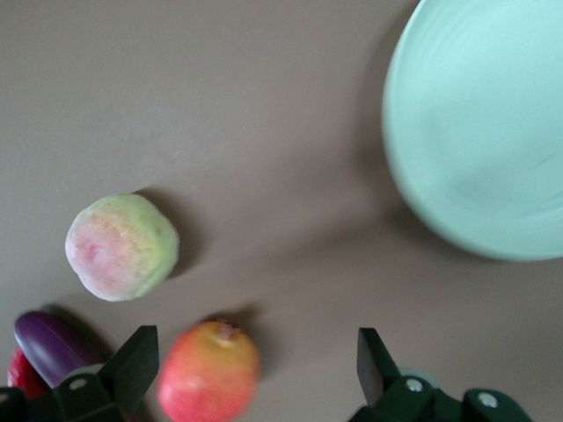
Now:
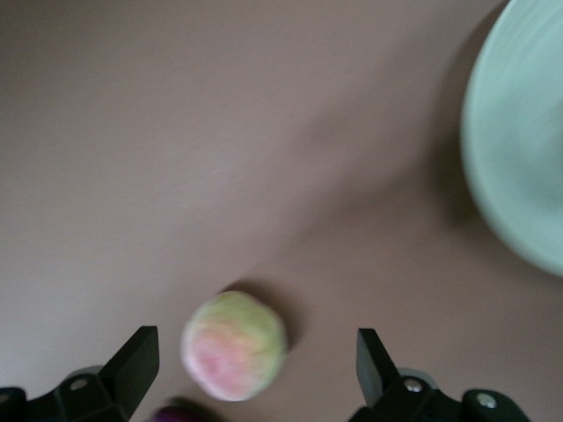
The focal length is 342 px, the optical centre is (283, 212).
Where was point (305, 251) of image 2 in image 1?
[220, 173]
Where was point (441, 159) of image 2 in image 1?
[365, 110]
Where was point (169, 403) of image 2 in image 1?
[43, 309]
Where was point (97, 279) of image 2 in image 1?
out of view
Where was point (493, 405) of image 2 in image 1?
on the gripper
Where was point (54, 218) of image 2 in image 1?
out of view
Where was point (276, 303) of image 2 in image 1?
[179, 221]
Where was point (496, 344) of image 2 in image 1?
[377, 301]
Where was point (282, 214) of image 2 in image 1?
[205, 128]
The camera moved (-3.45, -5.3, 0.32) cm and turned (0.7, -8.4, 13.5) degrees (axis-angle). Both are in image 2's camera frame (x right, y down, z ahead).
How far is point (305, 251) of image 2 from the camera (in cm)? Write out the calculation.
In image 1: (220, 173)
Lens distortion: small
Corrected for the turn = (220, 173) rotated by (-0.7, 8.4, -13.5) degrees = (264, 188)
Parallax in y = 188 − 251 = -63 px
Pixels from centre = 188 − 212 = -24 px
Depth = (focal length × move down − pixels from centre × move ahead) ÷ parallax = (342 × (-5.3) − (-24) × 0.32) ÷ (-63) = (-1812.6 − (-7.68)) ÷ (-63) = -1804.92 ÷ (-63) = 28.6 cm
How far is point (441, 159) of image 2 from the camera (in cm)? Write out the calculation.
In image 1: (365, 110)
Lens distortion: small
Corrected for the turn = (365, 110) rotated by (-0.7, 8.4, -13.5) degrees = (392, 87)
Parallax in y = 87 − 159 = -72 px
Pixels from centre = 87 − 212 = -125 px
Depth = (focal length × move down − pixels from centre × move ahead) ÷ parallax = (342 × (-5.3) − (-125) × 0.32) ÷ (-72) = (-1812.6 − (-40)) ÷ (-72) = -1772.6 ÷ (-72) = 24.6 cm
